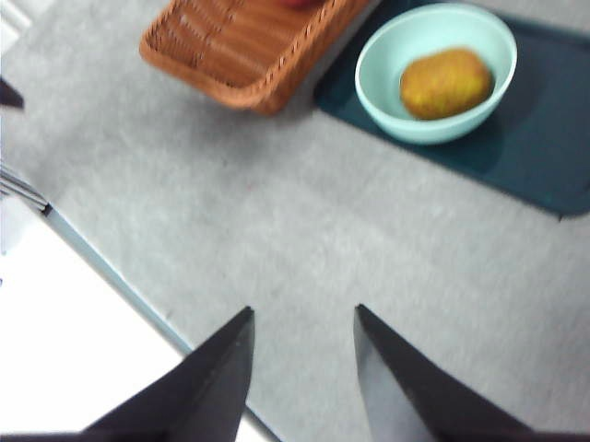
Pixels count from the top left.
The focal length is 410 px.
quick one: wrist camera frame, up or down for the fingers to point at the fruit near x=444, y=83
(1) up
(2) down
(1) up
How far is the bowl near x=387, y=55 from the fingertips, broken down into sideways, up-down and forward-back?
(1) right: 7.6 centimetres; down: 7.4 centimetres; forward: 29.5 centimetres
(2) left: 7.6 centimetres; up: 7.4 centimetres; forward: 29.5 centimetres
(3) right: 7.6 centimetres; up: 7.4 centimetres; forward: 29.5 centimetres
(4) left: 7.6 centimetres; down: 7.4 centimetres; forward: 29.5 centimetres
(3) right: 7.6 centimetres; up: 7.4 centimetres; forward: 29.5 centimetres
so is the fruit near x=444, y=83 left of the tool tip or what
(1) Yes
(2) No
(2) No
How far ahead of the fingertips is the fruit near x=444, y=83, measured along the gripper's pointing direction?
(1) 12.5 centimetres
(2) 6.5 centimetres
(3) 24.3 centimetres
(3) 24.3 centimetres
